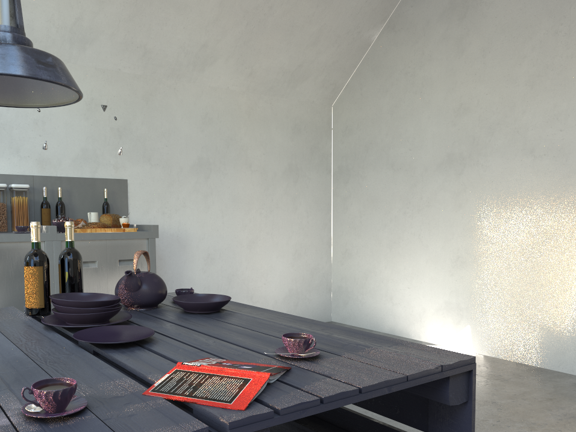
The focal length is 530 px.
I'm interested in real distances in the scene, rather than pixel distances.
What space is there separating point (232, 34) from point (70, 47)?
1.36 m

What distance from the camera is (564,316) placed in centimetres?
411

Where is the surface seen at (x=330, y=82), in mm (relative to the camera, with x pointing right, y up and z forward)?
(438, 1362, 5630)

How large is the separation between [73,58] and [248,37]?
1.51 metres

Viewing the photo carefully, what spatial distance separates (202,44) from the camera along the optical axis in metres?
4.53

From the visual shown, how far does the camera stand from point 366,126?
5.55 m

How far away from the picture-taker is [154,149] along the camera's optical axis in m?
4.52

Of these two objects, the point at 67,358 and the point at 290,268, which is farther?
the point at 290,268

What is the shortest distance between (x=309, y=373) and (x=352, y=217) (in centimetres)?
453

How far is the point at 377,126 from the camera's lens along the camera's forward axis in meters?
5.45

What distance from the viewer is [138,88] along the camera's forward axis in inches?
174

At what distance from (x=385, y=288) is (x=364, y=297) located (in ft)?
0.95

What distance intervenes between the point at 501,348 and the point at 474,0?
9.38ft

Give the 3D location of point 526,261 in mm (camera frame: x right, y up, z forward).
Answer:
(1836, -360, 4323)

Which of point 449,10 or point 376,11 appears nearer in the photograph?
point 449,10

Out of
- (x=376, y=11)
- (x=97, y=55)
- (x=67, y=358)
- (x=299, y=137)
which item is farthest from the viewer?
(x=299, y=137)

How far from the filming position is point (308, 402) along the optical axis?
1.02m

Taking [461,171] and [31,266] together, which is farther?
[461,171]

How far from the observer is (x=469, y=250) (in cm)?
469

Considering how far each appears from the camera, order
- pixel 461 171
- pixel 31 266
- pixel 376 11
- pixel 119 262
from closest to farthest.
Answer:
pixel 31 266 → pixel 119 262 → pixel 461 171 → pixel 376 11

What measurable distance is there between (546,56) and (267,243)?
9.10ft

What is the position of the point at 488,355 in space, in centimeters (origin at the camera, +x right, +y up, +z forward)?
(165, -117, 454)

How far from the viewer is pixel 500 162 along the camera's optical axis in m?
4.50
